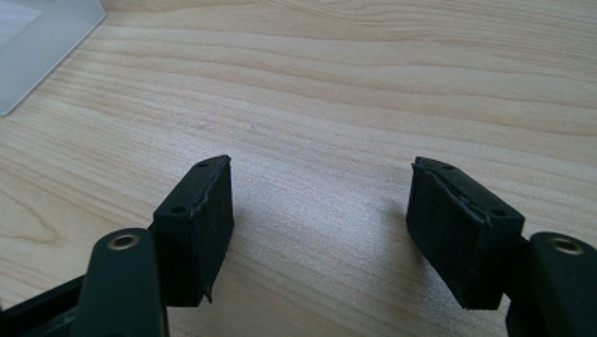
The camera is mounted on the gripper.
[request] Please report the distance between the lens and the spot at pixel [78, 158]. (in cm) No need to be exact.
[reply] 12
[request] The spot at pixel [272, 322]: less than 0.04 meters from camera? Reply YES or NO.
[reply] NO
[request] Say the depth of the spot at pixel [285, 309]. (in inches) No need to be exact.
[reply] 4
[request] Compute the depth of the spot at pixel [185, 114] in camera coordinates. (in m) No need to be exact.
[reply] 0.13
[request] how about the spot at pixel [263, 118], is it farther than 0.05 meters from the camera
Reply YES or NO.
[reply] YES
